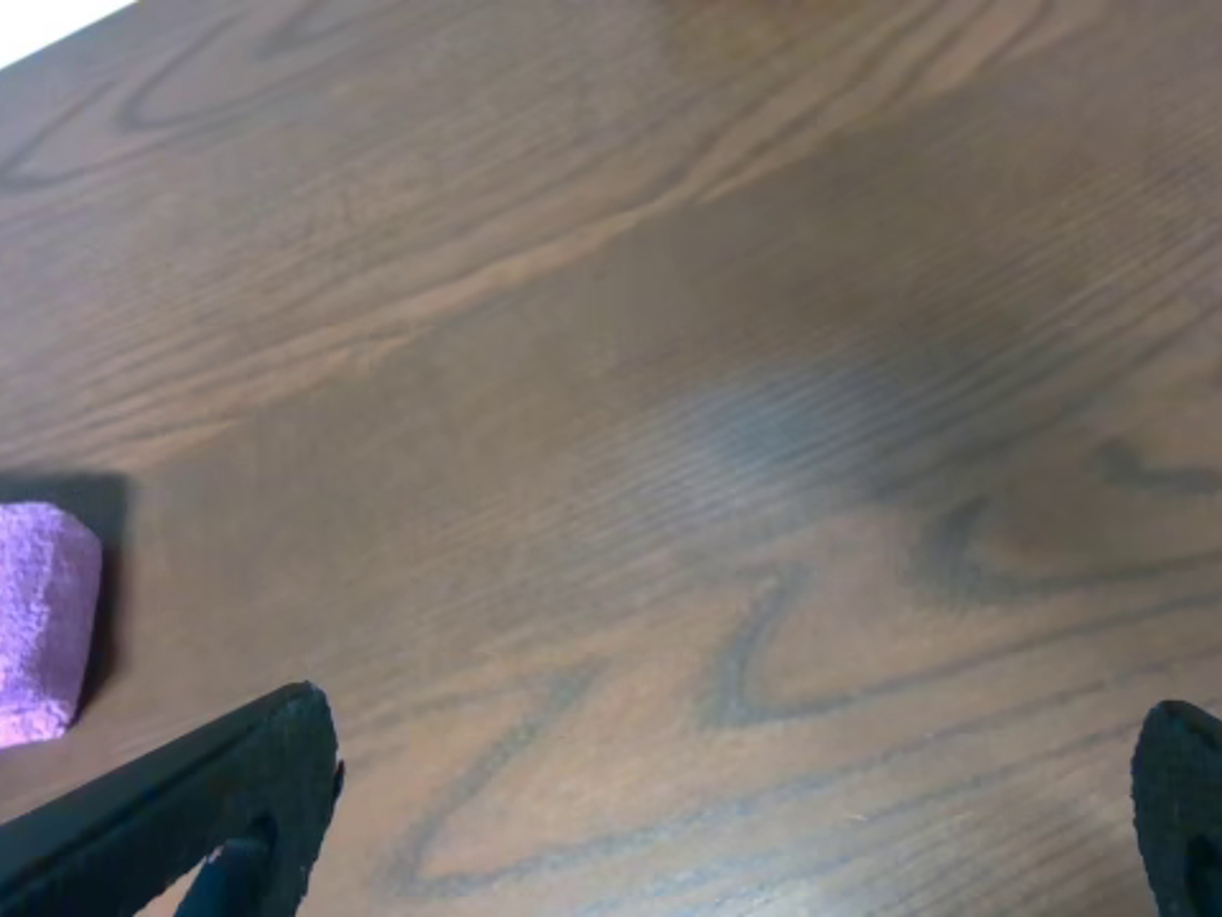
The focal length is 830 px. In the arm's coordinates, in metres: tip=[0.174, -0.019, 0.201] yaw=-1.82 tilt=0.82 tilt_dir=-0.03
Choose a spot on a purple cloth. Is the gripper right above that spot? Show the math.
Purple cloth: at (8, 556)
Going straight down, the gripper lands at: (867, 769)
Offset right in the picture: about -0.347 m
Offset up in the picture: about 0.079 m
Picture right, in the arm's axes = (cos(yaw), sin(yaw)) = (cos(-1.82), sin(-1.82)) = (-0.247, -0.969)
Picture up, in the arm's axes = (-sin(yaw), cos(yaw)) = (0.969, -0.247)
Move = offset right * picture right + offset up * picture up = -0.347 * (-0.247, -0.969) + 0.079 * (0.969, -0.247) = (0.162, 0.317) m
Goal = tip + move = (0.174, -0.019) + (0.162, 0.317) = (0.336, 0.298) m
Length of the move = sqrt(0.162^2 + 0.317^2) = 0.356 m
Lined up (within 0.02 m)? 0.356 >= 0.02, so no
